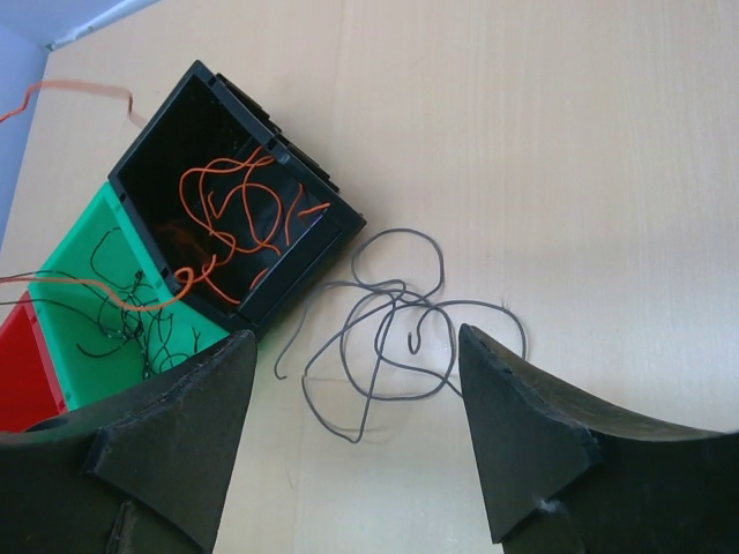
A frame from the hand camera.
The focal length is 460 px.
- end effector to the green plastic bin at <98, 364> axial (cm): 10
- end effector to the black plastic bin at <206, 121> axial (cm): 26
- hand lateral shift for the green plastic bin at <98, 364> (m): 0.21 left
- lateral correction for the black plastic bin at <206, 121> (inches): 5 left
